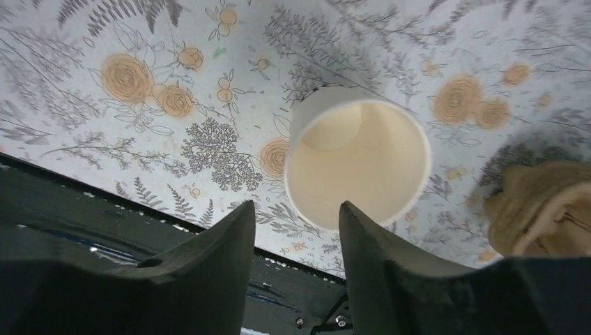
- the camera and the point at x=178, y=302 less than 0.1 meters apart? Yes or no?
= Yes
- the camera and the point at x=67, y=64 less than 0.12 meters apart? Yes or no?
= No
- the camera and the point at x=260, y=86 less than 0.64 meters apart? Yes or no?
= Yes
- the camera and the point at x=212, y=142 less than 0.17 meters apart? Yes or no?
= No
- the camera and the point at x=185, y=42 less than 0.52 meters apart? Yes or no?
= Yes
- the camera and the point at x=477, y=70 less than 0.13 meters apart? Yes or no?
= No
